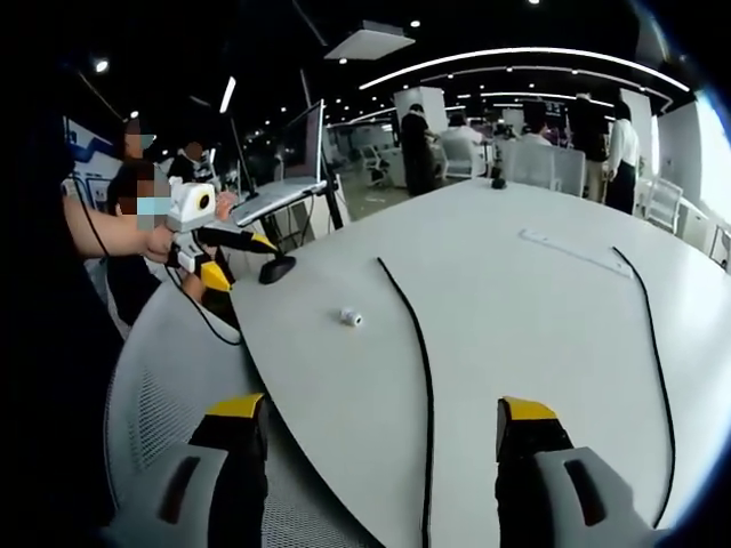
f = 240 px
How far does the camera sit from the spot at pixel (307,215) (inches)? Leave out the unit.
79.4
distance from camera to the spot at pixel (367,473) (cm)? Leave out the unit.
16.8
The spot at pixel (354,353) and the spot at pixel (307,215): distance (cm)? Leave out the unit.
193.7
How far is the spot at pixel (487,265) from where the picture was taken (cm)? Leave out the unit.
40.6
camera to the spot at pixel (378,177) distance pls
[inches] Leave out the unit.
159.9
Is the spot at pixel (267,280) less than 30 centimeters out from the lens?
No
